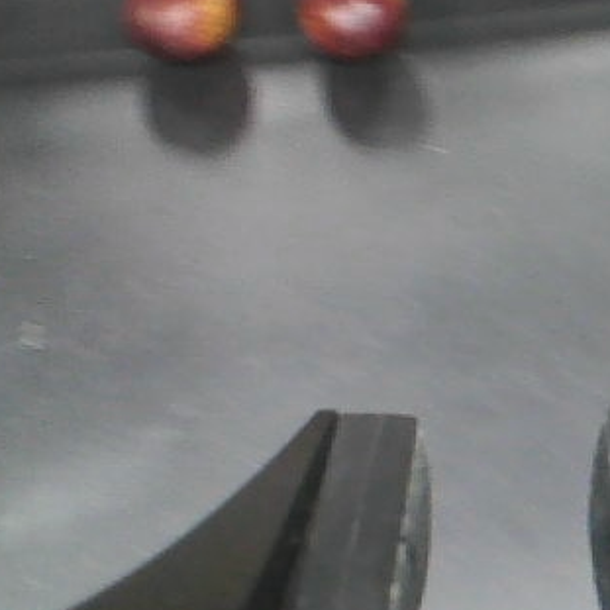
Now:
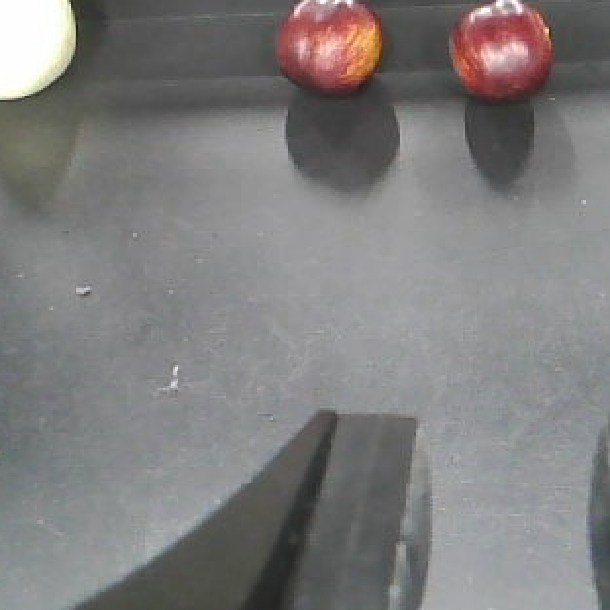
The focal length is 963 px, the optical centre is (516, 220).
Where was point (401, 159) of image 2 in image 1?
[259, 121]
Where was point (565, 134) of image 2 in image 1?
[421, 88]
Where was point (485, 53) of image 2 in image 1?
[335, 14]
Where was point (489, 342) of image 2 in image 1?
[346, 284]
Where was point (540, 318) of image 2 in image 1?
[395, 259]
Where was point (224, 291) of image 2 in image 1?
[83, 255]
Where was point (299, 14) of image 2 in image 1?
out of view
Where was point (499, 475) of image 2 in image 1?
[355, 403]
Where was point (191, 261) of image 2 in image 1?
[49, 229]
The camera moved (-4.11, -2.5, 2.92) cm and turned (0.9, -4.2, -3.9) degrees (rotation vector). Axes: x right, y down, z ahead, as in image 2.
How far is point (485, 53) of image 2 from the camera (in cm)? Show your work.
Same point in image 1: (335, 14)
Lens distortion: small
Corrected for the turn = (335, 14) rotated by (-0.9, 4.2, 3.9) degrees = (421, 23)
Shift in x = 421 − 485 = -64 px
Pixels from centre = 421 − 516 = -95 px
Depth = (focal length × move right − pixels from centre × move ahead) ÷ shift = (963 × (-4.11) − (-95) × 2.92) ÷ (-64) = (-3957.93 − (-277.4)) ÷ (-64) = -3680.53 ÷ (-64) = 57.5 cm
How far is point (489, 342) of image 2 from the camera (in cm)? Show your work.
Same point in image 1: (346, 284)
Lens distortion: small
Corrected for the turn = (346, 284) rotated by (-0.9, 4.2, 3.9) degrees = (413, 289)
Shift in x = 413 − 489 = -76 px
Pixels from centre = 413 − 516 = -103 px
Depth = (focal length × move right − pixels from centre × move ahead) ÷ shift = (963 × (-4.11) − (-103) × 2.92) ÷ (-76) = (-3957.93 − (-300.76)) ÷ (-76) = -3657.17 ÷ (-76) = 48.1 cm
